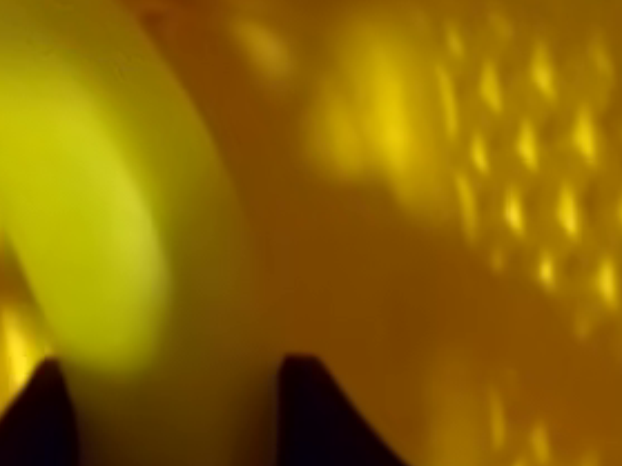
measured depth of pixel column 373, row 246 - 228 mm
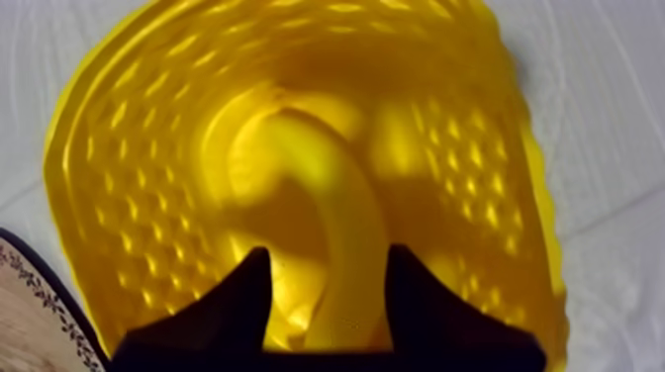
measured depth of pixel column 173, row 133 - 199 mm
